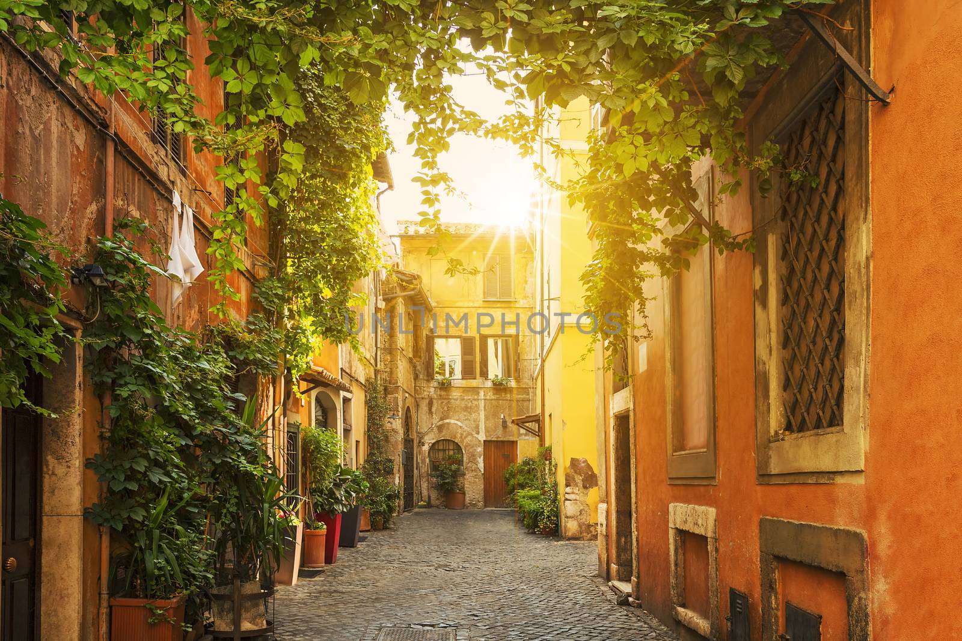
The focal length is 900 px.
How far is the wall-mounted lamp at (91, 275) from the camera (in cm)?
524.6
